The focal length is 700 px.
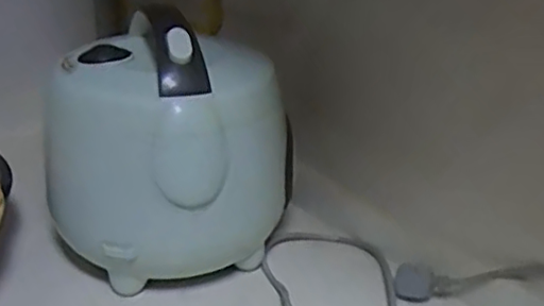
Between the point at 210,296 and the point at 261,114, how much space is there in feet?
0.671

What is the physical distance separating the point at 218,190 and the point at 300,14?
35.8 centimetres

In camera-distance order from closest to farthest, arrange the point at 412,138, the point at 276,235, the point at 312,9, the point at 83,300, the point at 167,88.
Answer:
the point at 167,88
the point at 83,300
the point at 276,235
the point at 312,9
the point at 412,138

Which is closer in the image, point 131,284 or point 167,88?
point 167,88

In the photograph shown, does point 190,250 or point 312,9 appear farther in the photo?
point 312,9

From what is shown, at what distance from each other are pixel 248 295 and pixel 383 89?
443 mm

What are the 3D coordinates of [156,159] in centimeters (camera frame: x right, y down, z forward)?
(-11.0, 0.7, 66.7)

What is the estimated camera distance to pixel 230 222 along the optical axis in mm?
697

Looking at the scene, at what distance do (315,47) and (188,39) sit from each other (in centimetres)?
36.8

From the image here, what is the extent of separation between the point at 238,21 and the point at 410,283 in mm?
406

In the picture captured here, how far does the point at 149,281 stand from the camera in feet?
2.350

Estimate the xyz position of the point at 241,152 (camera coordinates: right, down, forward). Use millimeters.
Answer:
(-28, -1, 651)

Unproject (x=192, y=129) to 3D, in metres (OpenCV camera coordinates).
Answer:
(-0.073, -0.022, 0.643)

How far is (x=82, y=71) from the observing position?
0.702 meters

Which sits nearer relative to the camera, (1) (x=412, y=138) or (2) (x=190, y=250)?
(2) (x=190, y=250)

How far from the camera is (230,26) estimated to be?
2.985ft

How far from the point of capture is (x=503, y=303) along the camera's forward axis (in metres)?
0.689

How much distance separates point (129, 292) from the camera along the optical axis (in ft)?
2.358

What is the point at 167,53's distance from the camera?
64.1 centimetres

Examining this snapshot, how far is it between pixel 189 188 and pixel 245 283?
144mm

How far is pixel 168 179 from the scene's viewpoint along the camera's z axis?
0.670m

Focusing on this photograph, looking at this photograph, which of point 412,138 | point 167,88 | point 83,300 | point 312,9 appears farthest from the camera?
point 412,138

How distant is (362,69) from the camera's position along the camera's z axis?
3.407ft
